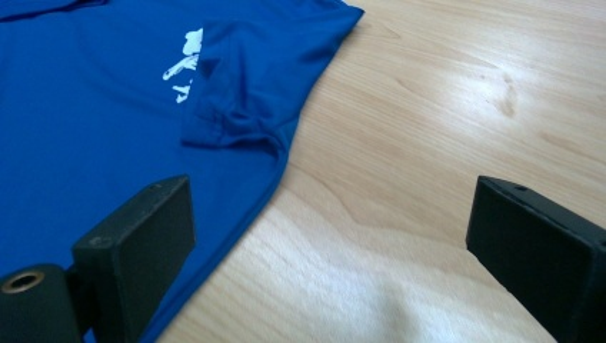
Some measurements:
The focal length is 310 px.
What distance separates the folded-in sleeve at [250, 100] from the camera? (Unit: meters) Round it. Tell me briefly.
0.18 m.
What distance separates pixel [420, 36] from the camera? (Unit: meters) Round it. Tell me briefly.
0.24 m.
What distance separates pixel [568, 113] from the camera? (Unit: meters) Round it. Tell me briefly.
0.19 m.
